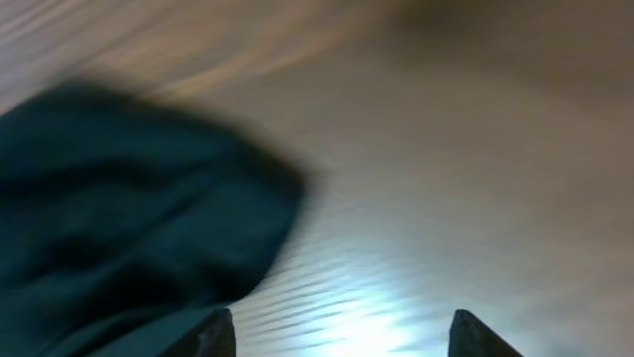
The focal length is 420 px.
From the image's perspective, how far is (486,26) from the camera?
186mm

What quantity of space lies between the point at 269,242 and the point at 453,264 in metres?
0.10

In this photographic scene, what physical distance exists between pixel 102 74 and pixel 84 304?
0.14m

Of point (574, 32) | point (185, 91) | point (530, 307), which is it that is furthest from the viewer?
point (185, 91)

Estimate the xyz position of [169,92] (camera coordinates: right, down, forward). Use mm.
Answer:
(-81, -47, 235)

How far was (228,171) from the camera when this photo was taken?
231 millimetres

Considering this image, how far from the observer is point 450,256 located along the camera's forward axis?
0.670 ft

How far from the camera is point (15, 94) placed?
0.26 metres

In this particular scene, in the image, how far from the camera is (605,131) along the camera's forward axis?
178 mm

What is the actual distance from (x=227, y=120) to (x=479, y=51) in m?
0.13

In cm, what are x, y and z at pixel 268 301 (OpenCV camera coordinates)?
(-2.7, 7.0, 23.5)

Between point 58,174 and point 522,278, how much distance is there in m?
0.27

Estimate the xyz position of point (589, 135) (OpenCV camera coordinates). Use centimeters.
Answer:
(12.4, -1.9, 18.0)

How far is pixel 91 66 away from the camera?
246 millimetres

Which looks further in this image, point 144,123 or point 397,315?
point 144,123

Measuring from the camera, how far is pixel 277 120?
0.22 metres

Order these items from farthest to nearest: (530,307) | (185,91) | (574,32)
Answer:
(185,91) > (530,307) > (574,32)

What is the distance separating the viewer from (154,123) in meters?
0.24

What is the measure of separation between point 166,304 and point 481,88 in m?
0.21

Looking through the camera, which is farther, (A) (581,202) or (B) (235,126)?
(B) (235,126)

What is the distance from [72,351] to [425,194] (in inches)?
9.25

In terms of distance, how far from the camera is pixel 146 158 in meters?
0.24

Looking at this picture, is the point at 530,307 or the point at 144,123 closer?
the point at 530,307
